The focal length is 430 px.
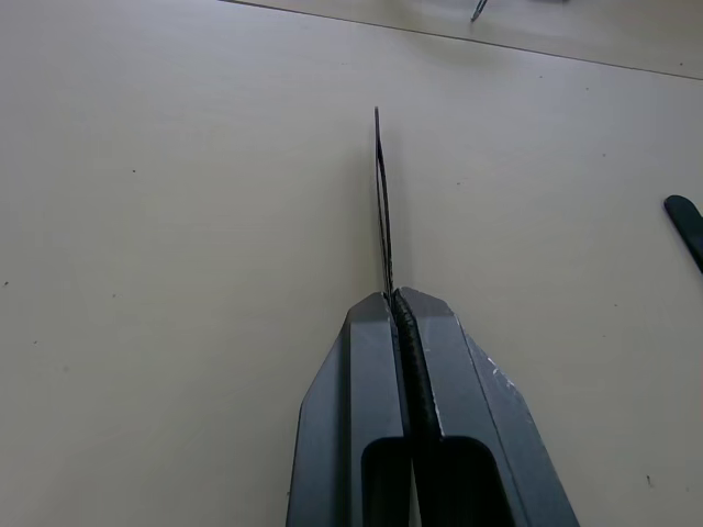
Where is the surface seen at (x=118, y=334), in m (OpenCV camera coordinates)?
(-0.051, 0.016, 0.094)

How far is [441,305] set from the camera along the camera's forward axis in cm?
8.4

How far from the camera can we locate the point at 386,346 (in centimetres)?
7.3

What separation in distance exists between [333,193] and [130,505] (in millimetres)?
86

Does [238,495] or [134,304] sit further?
[134,304]

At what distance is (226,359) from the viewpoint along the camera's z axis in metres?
0.092

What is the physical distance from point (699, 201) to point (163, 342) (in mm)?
160

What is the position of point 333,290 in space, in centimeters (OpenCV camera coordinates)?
(-0.4, 0.7, 10.4)

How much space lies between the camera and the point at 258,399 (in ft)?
0.285

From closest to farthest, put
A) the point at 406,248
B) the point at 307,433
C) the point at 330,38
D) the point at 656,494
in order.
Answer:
1. the point at 307,433
2. the point at 656,494
3. the point at 406,248
4. the point at 330,38

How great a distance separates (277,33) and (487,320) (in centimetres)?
14.9

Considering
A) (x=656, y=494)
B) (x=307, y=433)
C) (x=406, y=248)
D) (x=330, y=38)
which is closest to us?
(x=307, y=433)

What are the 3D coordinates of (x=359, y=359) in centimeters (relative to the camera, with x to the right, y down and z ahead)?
(0.1, 1.6, 7.0)

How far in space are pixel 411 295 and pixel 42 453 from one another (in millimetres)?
76

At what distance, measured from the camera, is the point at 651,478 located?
83 mm

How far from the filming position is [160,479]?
0.077 meters

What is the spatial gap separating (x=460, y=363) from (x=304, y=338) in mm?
39

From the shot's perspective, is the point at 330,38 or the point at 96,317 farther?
the point at 330,38

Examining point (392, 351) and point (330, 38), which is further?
point (330, 38)

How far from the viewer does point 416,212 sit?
121 mm

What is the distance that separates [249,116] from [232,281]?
0.216 ft

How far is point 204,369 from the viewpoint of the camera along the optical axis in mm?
91

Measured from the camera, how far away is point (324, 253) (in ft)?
0.363
